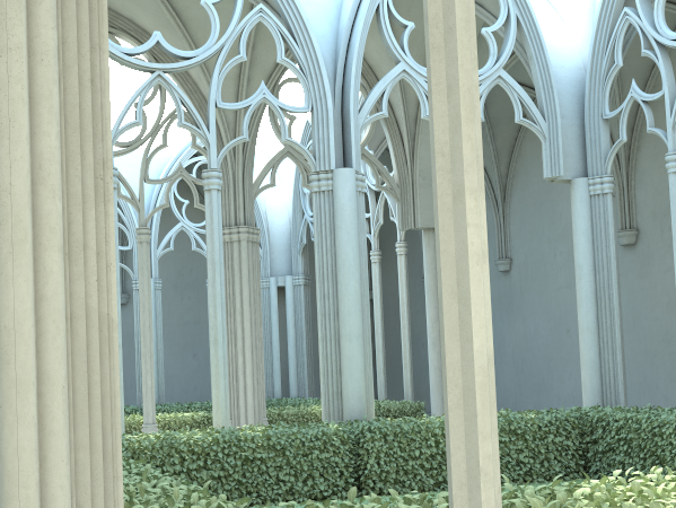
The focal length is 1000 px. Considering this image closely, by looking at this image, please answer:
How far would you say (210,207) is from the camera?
12.2 metres

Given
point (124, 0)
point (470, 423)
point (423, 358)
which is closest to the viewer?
point (470, 423)

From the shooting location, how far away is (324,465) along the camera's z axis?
1126cm

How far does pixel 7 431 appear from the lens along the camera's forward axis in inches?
112

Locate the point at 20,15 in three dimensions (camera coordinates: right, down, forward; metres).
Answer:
(-0.96, -0.72, 3.02)

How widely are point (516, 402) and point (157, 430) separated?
10.6 metres

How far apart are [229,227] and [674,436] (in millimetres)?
8338

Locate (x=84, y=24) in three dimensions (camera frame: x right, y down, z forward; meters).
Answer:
(-0.84, -0.75, 3.30)

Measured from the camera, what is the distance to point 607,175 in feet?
46.0

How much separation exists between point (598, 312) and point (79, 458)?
11729 millimetres

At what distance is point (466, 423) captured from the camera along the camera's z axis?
3.67 metres

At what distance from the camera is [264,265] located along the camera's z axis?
85.7 ft

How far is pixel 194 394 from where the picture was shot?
2925 cm

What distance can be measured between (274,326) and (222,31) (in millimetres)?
10935

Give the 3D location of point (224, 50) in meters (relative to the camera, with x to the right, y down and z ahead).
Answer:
(-1.41, -2.51, 12.47)

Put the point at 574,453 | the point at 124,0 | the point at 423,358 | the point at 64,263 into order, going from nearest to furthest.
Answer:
the point at 64,263, the point at 574,453, the point at 124,0, the point at 423,358

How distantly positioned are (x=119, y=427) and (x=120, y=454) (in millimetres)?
89

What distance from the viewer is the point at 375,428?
1150 centimetres

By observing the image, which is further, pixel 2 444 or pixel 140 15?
pixel 140 15

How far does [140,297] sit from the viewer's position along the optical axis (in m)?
16.4

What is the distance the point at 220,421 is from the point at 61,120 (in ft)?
29.8

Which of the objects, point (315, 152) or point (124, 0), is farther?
point (124, 0)

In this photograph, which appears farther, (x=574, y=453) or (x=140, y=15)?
(x=140, y=15)
